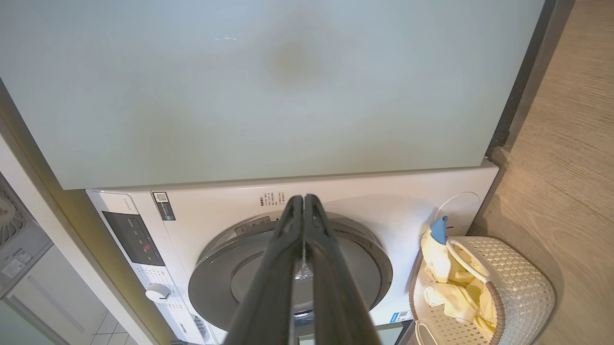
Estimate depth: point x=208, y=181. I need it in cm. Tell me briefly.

41.4 cm from the camera.

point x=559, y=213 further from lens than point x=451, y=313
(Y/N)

N

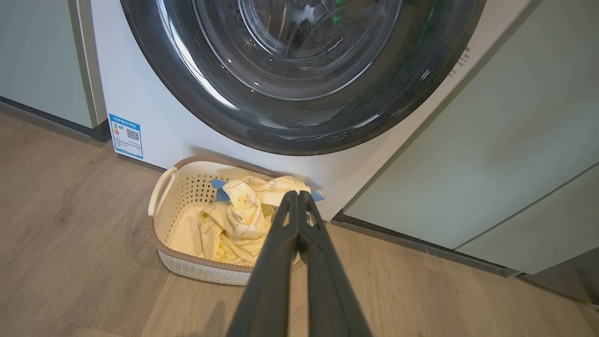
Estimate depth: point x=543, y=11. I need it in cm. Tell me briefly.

28.5 cm from the camera.

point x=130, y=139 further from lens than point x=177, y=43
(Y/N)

Y

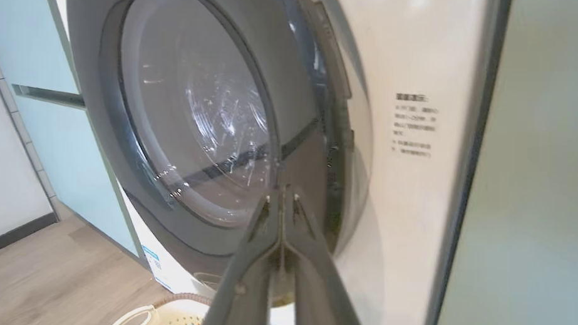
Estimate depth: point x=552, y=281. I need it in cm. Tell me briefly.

21.6 cm from the camera.

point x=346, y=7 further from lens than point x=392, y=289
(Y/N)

N

